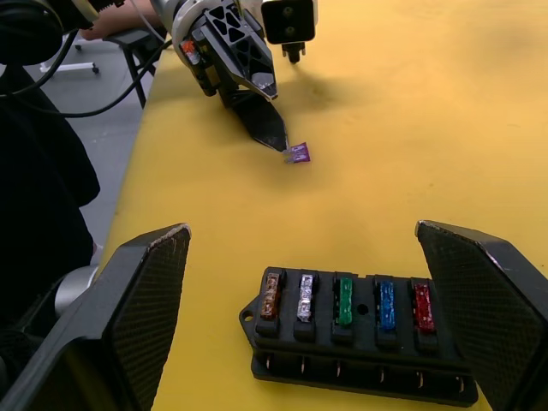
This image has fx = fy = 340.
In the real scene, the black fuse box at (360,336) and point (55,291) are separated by 33 cm, point to point.
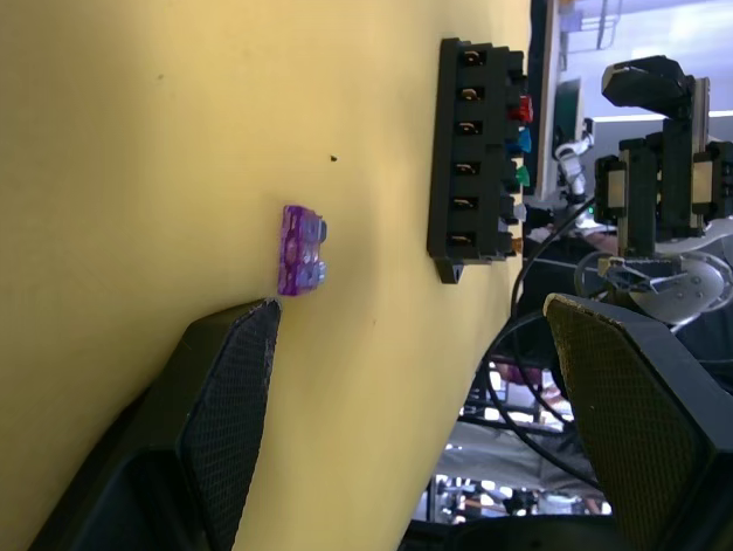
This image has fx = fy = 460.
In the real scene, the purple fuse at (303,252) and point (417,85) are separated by 11 cm, point to point.
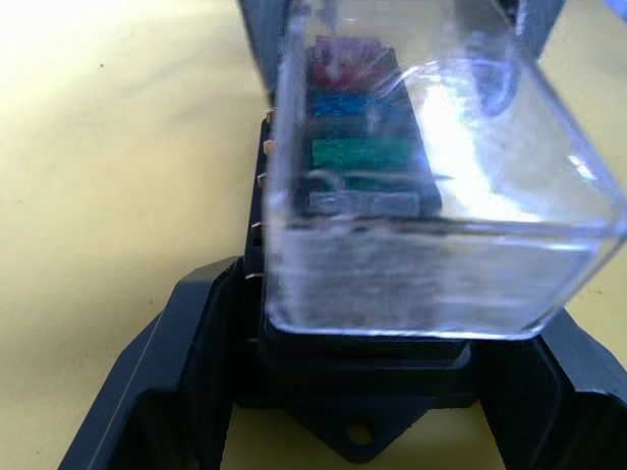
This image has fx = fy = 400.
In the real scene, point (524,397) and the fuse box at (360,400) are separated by 3 cm, point to point.
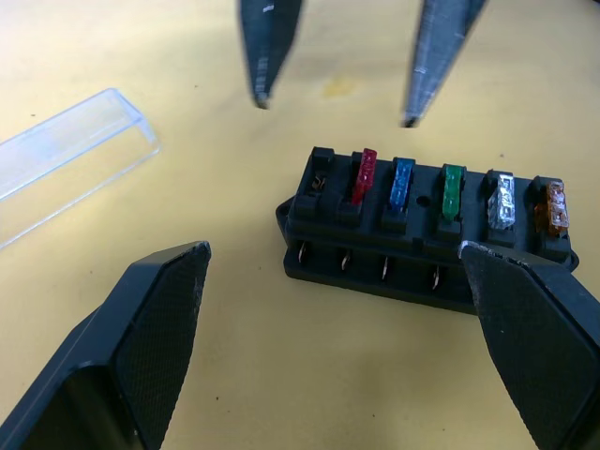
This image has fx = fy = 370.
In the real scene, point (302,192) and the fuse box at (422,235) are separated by 4 cm, point to point.
